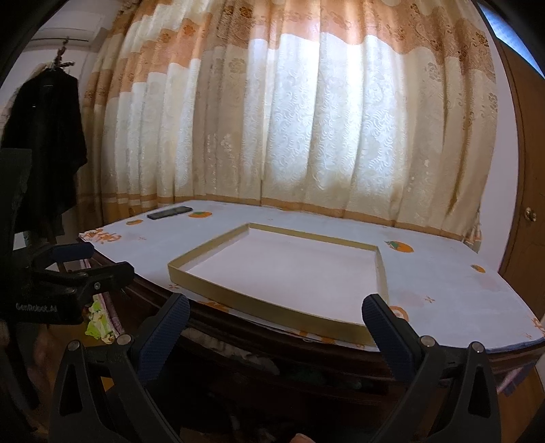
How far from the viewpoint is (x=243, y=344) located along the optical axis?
0.218 m

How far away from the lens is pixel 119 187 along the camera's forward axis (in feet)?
3.317

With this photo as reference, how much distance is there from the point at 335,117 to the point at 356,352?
26.03 inches

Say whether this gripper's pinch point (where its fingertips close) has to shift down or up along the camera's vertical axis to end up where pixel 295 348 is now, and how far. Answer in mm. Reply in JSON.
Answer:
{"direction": "down", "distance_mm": 86}

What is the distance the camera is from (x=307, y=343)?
0.201 m

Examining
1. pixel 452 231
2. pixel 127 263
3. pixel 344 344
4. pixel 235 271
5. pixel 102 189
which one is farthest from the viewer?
pixel 102 189

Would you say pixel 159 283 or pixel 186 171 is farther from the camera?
pixel 186 171

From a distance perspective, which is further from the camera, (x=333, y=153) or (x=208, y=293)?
(x=333, y=153)

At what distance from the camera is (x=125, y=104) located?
0.814 m

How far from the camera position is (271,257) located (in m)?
0.388

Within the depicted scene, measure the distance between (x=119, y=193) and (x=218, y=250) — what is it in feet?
3.635

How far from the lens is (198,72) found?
2.127ft

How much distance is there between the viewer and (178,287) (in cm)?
27.1

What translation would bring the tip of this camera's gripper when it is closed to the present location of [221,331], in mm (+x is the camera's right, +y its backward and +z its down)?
(-65, -98, 81)

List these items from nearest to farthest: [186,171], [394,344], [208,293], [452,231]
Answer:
[394,344]
[208,293]
[452,231]
[186,171]

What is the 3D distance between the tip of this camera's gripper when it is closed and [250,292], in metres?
0.162

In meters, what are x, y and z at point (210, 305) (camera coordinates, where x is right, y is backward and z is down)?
(-0.078, -0.237, 0.088)

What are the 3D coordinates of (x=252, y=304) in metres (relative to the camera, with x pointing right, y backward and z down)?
(-0.025, -0.226, 0.079)

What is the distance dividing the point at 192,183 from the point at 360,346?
89.2 cm

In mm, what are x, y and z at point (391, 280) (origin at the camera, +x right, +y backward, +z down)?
(207, -322, 82)

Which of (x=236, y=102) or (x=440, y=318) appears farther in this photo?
(x=236, y=102)

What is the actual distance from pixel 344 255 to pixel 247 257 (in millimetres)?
194

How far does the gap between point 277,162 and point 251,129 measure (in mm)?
159

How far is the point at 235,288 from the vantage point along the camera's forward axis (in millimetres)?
286

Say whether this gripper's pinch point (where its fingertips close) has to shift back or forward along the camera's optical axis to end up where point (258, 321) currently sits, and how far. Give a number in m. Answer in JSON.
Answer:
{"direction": "forward", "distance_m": 0.093}

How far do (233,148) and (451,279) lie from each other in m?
0.802

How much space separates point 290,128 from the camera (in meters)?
0.649
